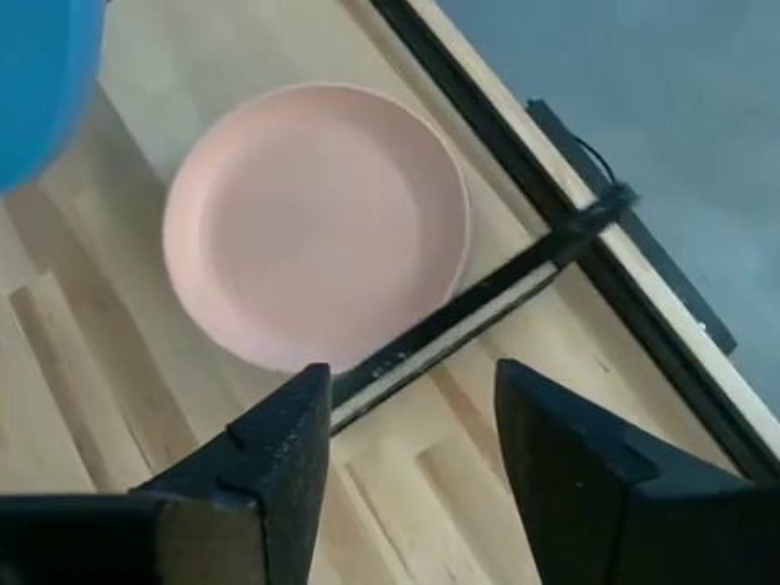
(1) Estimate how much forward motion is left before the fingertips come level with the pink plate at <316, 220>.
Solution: About 0.26 m
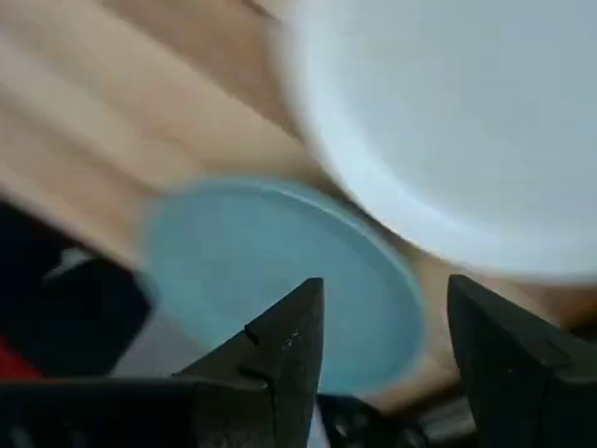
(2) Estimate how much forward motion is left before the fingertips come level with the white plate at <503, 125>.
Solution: About 0.06 m
